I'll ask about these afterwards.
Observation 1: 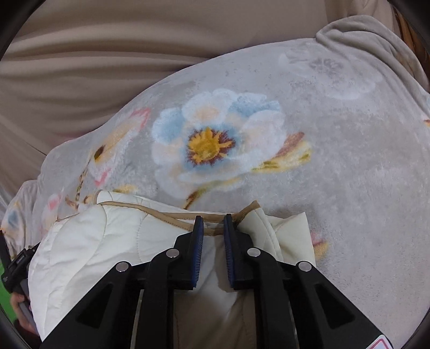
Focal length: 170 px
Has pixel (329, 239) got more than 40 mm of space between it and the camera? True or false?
True.
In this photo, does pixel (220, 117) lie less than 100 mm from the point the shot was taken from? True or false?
False.
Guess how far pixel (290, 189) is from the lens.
About 126 mm.
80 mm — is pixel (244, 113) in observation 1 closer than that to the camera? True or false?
False.
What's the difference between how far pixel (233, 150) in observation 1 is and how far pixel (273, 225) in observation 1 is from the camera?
About 65 mm.
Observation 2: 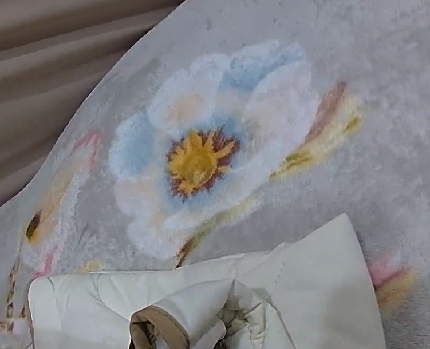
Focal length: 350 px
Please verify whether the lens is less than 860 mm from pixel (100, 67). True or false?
True.
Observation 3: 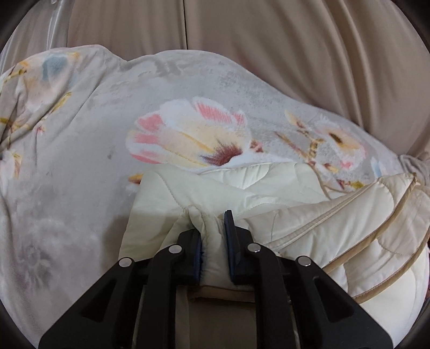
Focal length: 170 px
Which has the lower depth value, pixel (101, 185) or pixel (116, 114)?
Pixel (101, 185).
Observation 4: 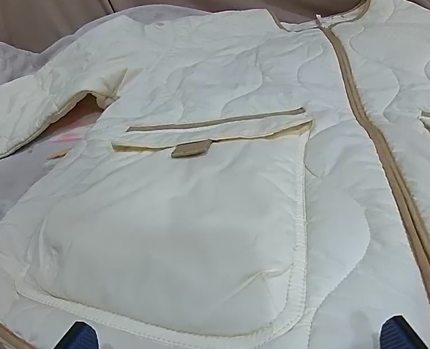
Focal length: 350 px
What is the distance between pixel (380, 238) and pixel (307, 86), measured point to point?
About 206 mm.
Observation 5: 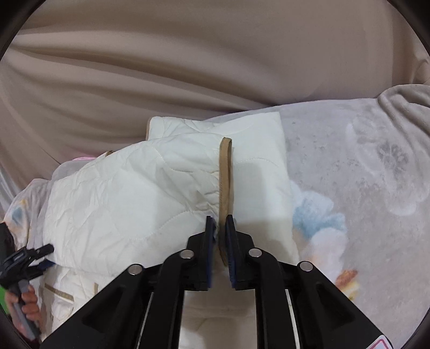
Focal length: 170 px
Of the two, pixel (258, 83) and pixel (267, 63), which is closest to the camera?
Pixel (267, 63).
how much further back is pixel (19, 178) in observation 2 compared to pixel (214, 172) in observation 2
About 263 mm.
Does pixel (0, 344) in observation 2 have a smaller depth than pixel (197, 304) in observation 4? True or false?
False.
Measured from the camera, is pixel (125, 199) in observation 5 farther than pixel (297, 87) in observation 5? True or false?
False.
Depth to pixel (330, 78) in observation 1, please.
About 164 mm.
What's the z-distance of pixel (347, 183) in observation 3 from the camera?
About 218 mm.
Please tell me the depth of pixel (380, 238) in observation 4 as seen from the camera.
About 150 mm.
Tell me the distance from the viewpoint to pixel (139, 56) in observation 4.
About 400 mm.
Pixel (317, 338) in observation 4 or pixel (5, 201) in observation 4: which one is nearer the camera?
Pixel (317, 338) in observation 4.
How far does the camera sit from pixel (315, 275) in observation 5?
About 58 mm.
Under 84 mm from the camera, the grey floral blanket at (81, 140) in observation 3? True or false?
False.
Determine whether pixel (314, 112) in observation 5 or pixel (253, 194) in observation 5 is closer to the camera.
Pixel (253, 194) in observation 5.
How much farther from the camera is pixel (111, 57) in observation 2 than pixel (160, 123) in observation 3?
196 mm.
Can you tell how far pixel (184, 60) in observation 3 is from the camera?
About 280 mm.
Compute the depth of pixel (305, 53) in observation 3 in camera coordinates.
About 259 mm.
